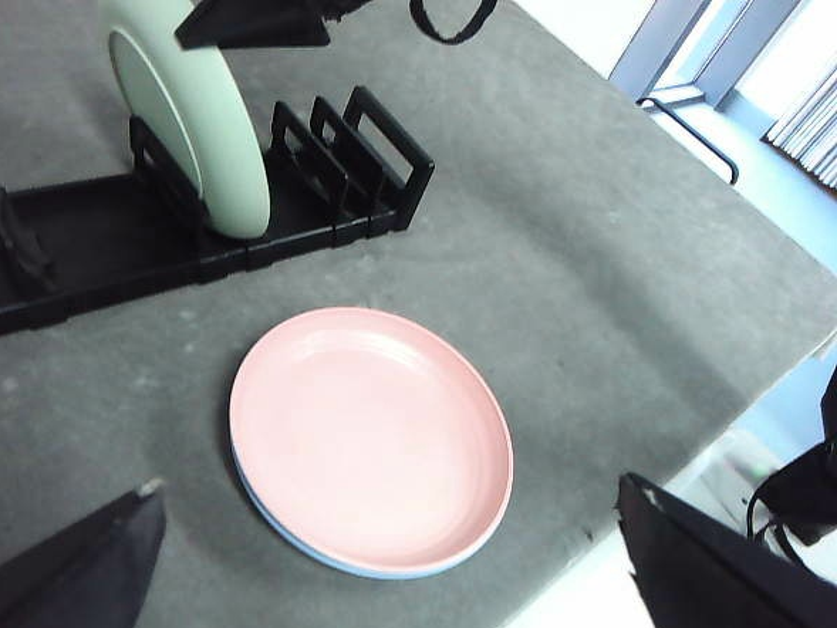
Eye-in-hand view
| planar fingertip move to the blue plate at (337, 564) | 3.3 centimetres left; 18.2 centimetres down. |
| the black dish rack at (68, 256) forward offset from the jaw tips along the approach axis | 36.5 centimetres. |
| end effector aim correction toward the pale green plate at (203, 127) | 11.3 centimetres left; 5.6 centimetres up. |
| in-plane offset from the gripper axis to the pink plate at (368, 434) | 1.9 centimetres left; 15.4 centimetres down. |
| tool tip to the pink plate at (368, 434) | 34.4 centimetres. |
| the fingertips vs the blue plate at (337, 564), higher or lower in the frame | Higher. |
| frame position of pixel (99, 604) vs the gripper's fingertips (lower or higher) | Lower. |
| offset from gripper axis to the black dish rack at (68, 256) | 24.0 centimetres left; 3.7 centimetres down. |
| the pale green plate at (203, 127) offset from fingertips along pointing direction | 29.9 centimetres. |
